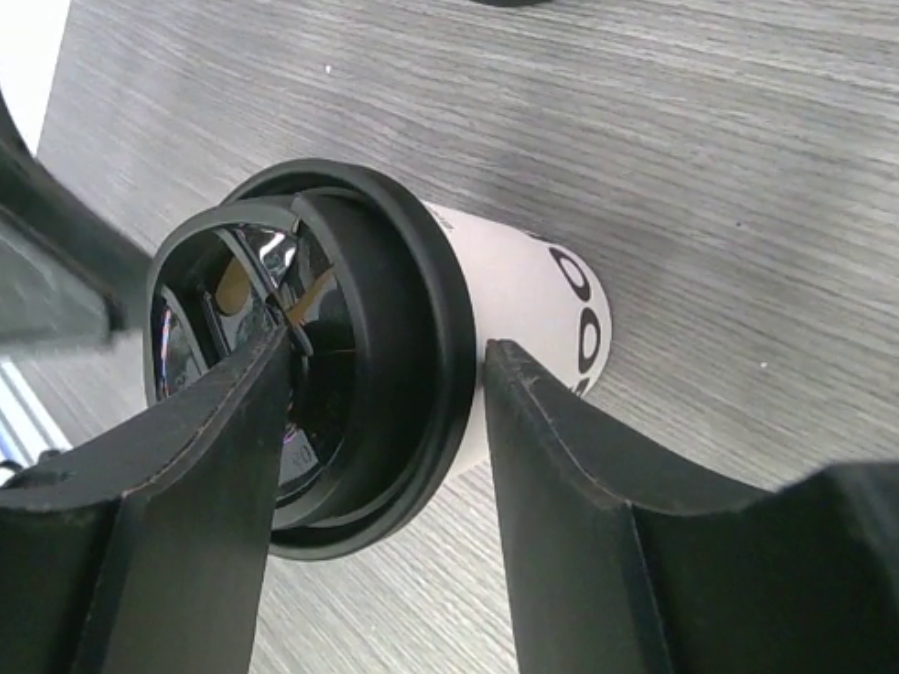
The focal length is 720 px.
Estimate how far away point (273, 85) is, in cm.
35.1
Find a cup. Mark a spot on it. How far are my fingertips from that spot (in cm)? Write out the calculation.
Where the fingertips would meet: pixel (384, 360), depth ≈ 14.9 cm
Cup: pixel (389, 284), depth ≈ 13.8 cm
Forward = object depth - fingertip depth = 13.8 - 14.9 = -1.1 cm
Right of the fingertips ≈ 0.1 cm
Down from the fingertips ≈ -1.6 cm
Distance = √(forward² + right² + down²) = √((-1.1)² + 0.1² + (-1.6)²) = 1.9 cm
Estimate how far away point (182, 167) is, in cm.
40.1
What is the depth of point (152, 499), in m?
0.069
